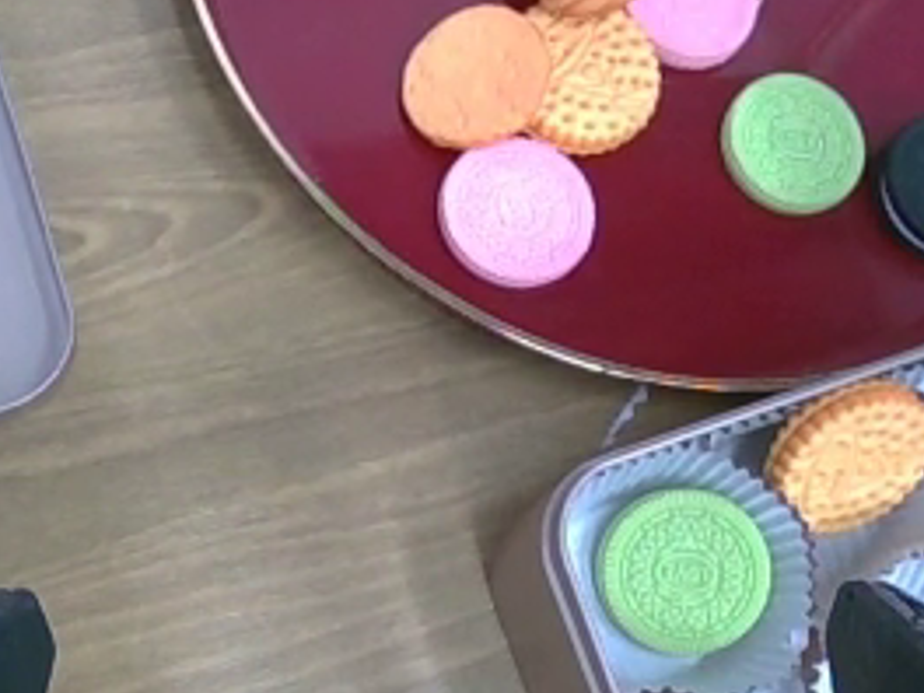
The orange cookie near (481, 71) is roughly 4.3 cm across.
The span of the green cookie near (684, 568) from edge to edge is 4.5 cm.
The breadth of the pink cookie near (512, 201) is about 4.4 cm.
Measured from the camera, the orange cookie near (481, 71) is 38.3 cm away.
